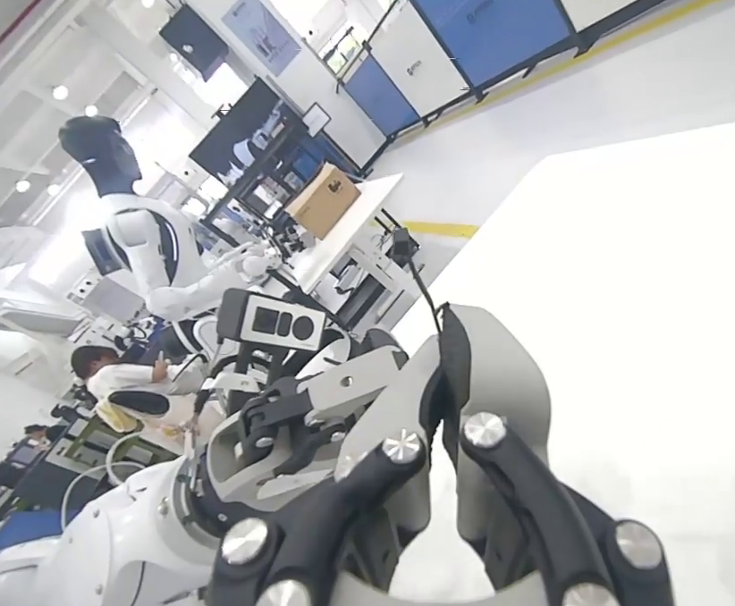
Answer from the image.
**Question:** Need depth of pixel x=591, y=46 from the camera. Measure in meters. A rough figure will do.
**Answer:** 2.5m.

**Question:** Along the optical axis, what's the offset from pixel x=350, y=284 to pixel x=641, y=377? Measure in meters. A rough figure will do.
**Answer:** -2.6m.

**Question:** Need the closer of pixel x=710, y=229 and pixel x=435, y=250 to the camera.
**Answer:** Pixel x=710, y=229.

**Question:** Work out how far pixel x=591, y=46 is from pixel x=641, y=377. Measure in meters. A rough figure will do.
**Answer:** 3.0m.

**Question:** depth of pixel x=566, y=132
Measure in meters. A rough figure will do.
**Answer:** 2.0m.

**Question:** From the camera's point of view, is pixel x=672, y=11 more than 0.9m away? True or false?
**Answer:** True.

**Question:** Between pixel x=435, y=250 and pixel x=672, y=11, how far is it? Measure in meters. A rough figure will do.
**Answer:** 1.7m.

